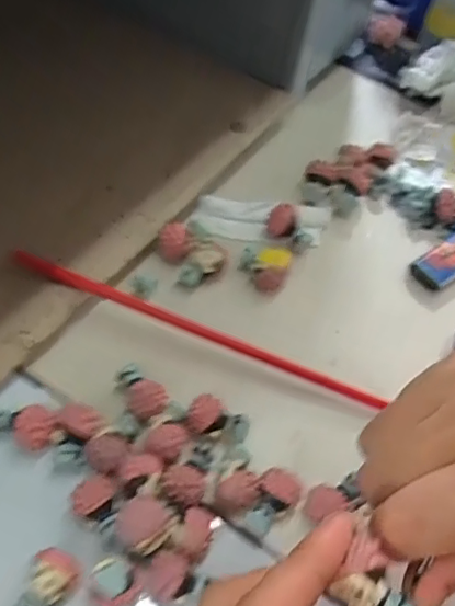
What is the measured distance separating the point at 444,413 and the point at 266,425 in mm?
127

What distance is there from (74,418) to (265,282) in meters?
0.131

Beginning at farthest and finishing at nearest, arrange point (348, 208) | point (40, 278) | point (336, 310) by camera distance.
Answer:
point (348, 208)
point (336, 310)
point (40, 278)

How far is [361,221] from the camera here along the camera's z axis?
0.396 m

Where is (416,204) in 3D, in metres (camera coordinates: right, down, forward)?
(0.117, -0.060, 0.404)

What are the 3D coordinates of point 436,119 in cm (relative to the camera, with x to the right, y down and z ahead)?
(14.4, -12.4, 45.3)

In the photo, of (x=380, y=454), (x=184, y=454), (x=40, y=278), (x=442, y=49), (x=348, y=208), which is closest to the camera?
(x=380, y=454)

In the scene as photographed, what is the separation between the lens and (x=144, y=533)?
242mm

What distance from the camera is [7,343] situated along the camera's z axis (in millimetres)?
299

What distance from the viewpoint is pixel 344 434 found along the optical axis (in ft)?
1.001

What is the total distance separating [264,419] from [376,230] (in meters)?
0.150

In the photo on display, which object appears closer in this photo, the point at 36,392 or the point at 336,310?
the point at 36,392

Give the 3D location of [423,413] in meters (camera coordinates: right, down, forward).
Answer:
(0.064, 0.037, 0.206)

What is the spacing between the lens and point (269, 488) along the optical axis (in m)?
0.274

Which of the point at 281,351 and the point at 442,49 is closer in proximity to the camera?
the point at 281,351

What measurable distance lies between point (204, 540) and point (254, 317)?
0.132 m

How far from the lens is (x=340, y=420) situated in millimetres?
310

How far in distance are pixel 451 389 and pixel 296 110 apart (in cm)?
28.7

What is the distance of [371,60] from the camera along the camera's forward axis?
0.504 meters

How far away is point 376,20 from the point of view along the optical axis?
497mm

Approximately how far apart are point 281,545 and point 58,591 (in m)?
0.097

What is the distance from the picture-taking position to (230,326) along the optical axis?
0.343m
